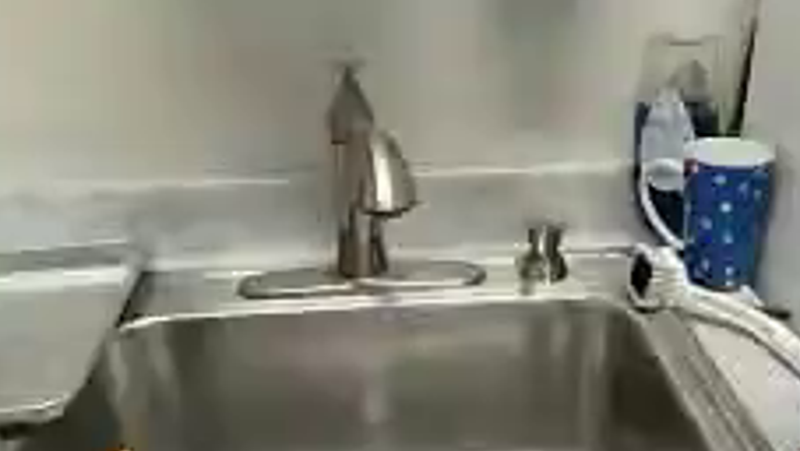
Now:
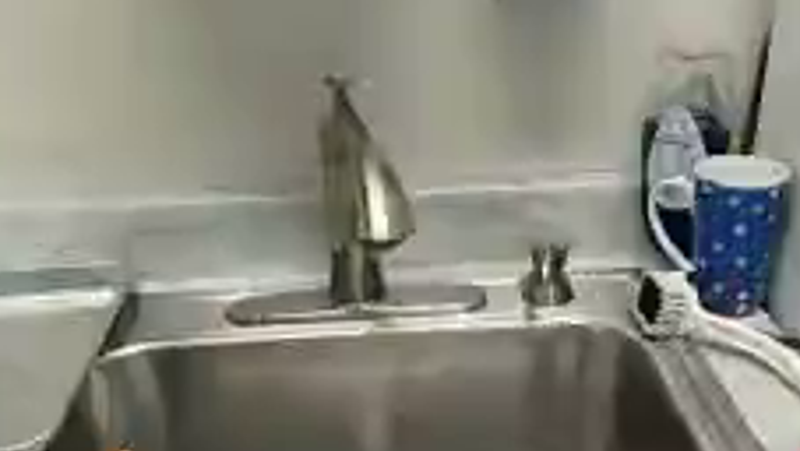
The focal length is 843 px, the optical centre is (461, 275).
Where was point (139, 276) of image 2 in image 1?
[153, 253]
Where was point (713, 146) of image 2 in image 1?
[702, 128]
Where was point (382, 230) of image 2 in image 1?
[387, 200]
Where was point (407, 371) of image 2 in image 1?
[407, 344]
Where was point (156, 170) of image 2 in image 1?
[170, 152]
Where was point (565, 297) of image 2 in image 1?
[560, 274]
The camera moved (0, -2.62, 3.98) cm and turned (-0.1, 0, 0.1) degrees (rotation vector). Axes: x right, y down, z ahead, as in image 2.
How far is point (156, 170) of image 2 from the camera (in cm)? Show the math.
Same point in image 1: (170, 152)
Lens distortion: small
Corrected for the turn = (170, 152) rotated by (0.1, 0, -0.1) degrees = (170, 151)
Shift in y = 151 - 170 = -19 px
Pixels from centre = 151 - 275 = -124 px
Depth = (focal length * move down - pixels from centre * move ahead) / shift = (843 * (-2.62) - (-124) * 3.98) / (-19) = (-2208.66 - (-493.52)) / (-19) = -1715.14 / (-19) = 90.3 cm
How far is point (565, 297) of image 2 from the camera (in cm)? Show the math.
Same point in image 1: (560, 274)
Lens distortion: small
Corrected for the turn = (560, 274) rotated by (0.1, 0, -0.1) degrees = (560, 272)
Shift in y = 272 - 297 = -25 px
Pixels from centre = 272 - 275 = -3 px
Depth = (focal length * move down - pixels from centre * move ahead) / shift = (843 * (-2.62) - (-3) * 3.98) / (-25) = (-2208.66 - (-11.94)) / (-25) = -2196.72 / (-25) = 87.9 cm
